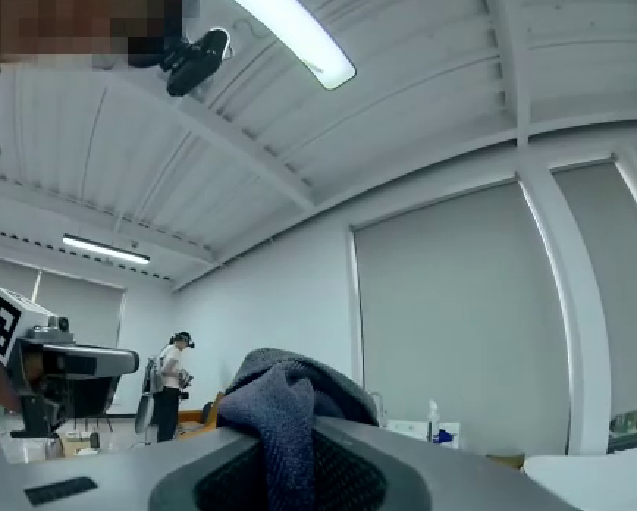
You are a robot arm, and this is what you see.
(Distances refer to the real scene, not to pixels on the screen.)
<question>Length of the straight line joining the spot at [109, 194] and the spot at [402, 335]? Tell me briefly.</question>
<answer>Approximately 3.47 metres.</answer>
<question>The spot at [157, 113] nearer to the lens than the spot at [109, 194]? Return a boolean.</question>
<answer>true</answer>
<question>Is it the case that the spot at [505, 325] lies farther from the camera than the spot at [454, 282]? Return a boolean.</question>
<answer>false</answer>
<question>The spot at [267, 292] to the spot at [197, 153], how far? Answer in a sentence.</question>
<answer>It comes to 1.66 metres.</answer>
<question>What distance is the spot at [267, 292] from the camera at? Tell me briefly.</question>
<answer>About 2.59 metres.</answer>
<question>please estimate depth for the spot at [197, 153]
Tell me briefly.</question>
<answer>1.82 metres from the camera.</answer>
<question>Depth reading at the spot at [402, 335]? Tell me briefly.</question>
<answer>Looks like 1.69 metres.</answer>
